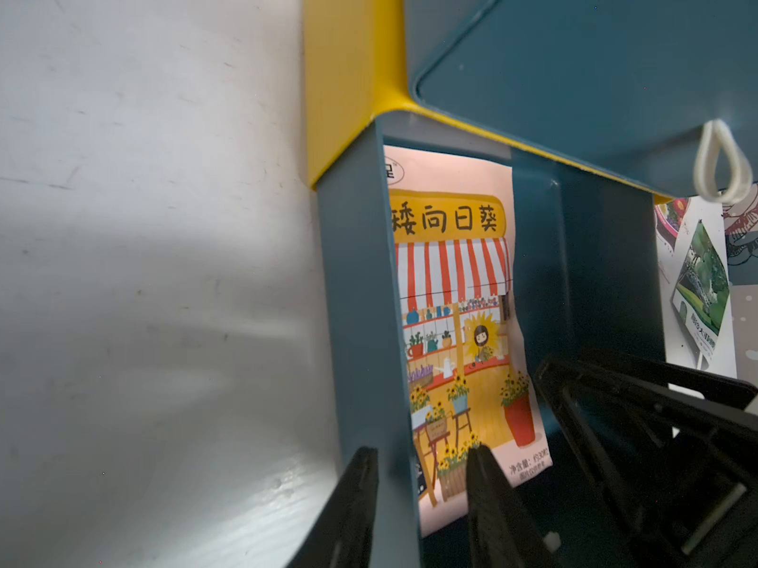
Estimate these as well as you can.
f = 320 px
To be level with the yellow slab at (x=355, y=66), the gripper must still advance 42 mm.
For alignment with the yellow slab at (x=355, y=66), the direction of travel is left.
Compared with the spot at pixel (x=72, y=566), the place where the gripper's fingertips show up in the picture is higher.
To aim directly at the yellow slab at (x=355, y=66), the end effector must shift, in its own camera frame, up.
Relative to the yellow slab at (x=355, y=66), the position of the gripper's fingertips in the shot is lower.
